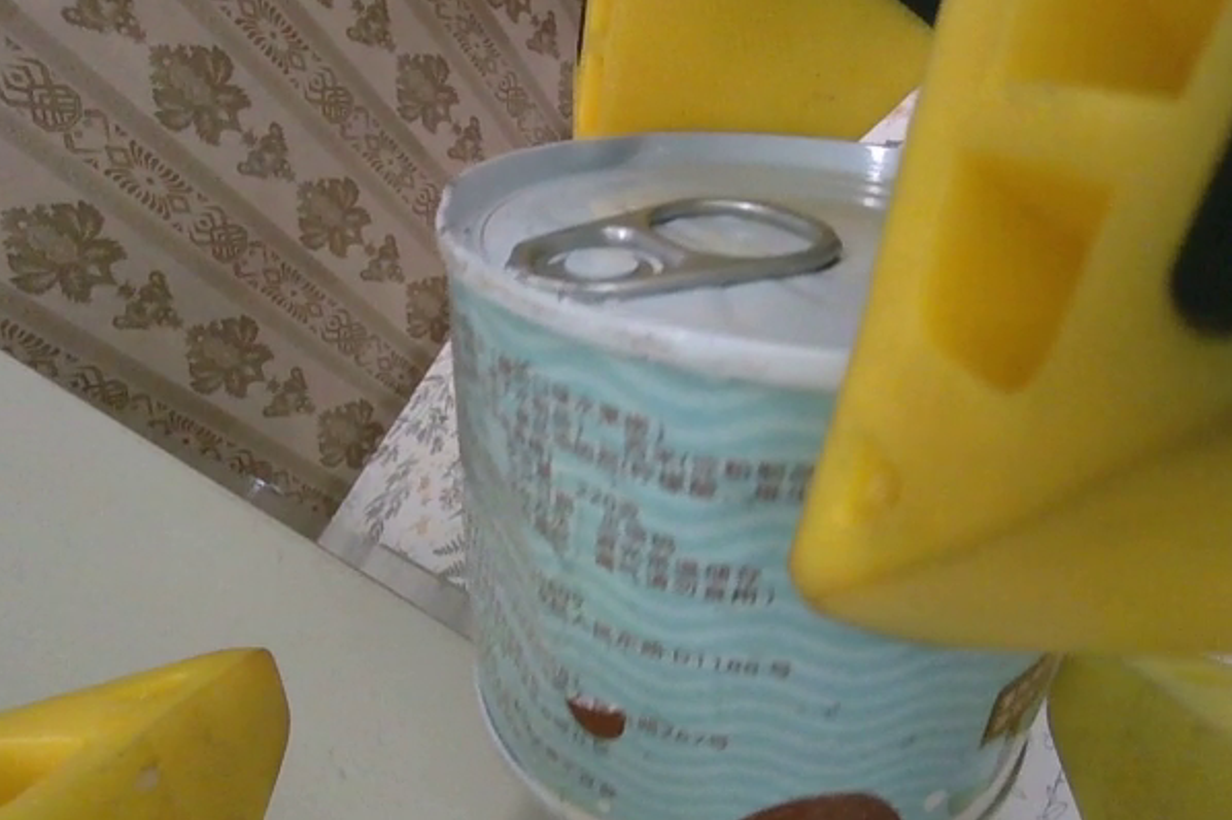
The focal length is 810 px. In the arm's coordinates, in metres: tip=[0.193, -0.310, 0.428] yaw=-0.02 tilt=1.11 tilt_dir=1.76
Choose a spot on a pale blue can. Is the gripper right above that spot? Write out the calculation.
Pale blue can: at (705, 514)
Going straight down, the gripper lands at: (665, 682)
Gap right in the image ~ 0.018 m
Gap up in the image ~ 0.001 m
Image right, in the arm's axes = (cos(yaw), sin(yaw)) = (cos(-0.02), sin(-0.02)) = (1.000, -0.020)
Image up, in the arm's axes = (-sin(yaw), cos(yaw)) = (0.020, 1.000)
Move = gap right * image right + gap up * image up = 0.018 * (1.000, -0.020) + 0.001 * (0.020, 1.000) = (0.018, 0.001) m
Target = tip + move = (0.193, -0.310) + (0.018, 0.001) = (0.211, -0.309) m
Length of the move = sqrt(0.018**2 + 0.001**2) = 0.018 m
Lined up (within 0.02 m)? 0.018 < 0.02, so yes
